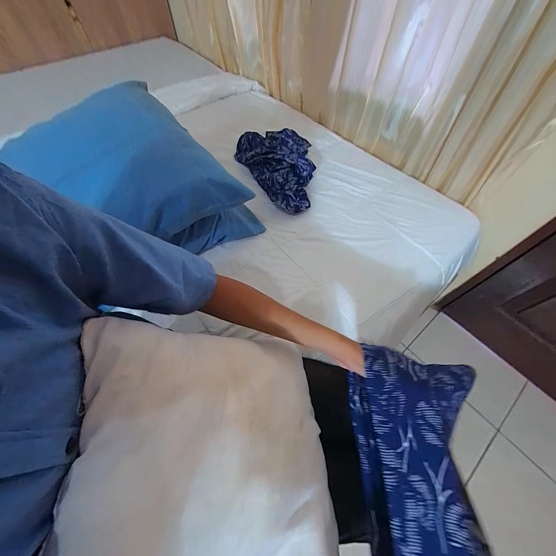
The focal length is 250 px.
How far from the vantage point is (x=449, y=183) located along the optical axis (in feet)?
2.579

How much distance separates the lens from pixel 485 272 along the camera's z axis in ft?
2.939

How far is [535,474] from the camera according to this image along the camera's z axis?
0.855m

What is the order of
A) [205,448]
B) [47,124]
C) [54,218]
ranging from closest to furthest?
[54,218] → [205,448] → [47,124]

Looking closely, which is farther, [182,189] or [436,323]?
[436,323]

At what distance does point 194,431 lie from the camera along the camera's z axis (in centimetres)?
23.2

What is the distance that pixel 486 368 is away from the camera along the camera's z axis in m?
1.087

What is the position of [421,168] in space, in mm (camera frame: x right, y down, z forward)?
(488, -370, 832)

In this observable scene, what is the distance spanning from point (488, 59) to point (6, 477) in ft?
3.263

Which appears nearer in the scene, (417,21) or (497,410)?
(417,21)

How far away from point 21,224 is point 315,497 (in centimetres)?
40.4

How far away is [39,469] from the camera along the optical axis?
0.175m

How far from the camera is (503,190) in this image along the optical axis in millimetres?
674

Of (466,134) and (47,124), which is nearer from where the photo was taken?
(47,124)

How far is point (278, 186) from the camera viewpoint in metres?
0.711

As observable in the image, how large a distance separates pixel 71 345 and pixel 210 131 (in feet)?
3.433

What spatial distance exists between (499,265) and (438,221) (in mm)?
350

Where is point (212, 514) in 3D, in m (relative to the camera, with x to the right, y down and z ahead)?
(-0.058, 0.211, 0.219)

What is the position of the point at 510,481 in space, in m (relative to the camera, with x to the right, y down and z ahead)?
(0.840, 0.736, 0.886)

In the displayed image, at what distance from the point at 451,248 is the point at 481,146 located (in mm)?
292

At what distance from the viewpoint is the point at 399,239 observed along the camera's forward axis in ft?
2.249

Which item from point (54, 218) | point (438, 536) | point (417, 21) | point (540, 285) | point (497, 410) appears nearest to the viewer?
point (54, 218)

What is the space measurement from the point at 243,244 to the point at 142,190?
0.272m
